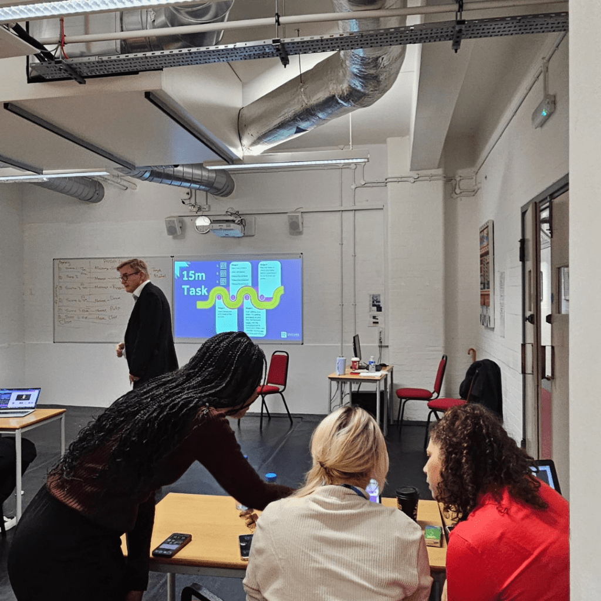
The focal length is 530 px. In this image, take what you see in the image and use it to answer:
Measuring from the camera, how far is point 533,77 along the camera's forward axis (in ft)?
12.6

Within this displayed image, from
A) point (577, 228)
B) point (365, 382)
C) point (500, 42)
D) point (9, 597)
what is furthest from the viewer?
point (365, 382)

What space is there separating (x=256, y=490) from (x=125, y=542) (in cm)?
62

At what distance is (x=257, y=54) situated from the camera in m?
2.91

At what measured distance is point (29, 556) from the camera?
1347 mm

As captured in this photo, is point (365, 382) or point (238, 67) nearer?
point (238, 67)

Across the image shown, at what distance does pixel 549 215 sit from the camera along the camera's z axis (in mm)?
3541

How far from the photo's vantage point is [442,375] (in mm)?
5875

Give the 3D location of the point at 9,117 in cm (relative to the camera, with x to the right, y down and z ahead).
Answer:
(-203, -128, 370)

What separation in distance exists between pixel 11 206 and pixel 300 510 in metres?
7.95

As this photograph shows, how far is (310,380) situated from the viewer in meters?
7.14

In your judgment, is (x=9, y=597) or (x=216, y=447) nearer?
(x=216, y=447)

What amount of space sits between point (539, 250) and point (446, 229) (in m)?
3.08

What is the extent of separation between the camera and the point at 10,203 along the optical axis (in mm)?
7699

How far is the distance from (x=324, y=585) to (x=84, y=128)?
3757 millimetres

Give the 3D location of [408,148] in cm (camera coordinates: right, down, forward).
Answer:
(136, -192, 670)

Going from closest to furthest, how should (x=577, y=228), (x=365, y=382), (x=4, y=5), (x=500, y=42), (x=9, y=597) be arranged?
(x=577, y=228) < (x=4, y=5) < (x=9, y=597) < (x=500, y=42) < (x=365, y=382)

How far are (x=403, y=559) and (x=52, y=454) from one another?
4.95m

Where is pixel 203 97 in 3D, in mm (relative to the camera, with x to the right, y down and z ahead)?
(-743, -1555, 4051)

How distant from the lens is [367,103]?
13.3ft

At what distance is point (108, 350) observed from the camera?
25.1 feet

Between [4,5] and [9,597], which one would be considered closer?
[4,5]

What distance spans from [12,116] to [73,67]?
88 cm
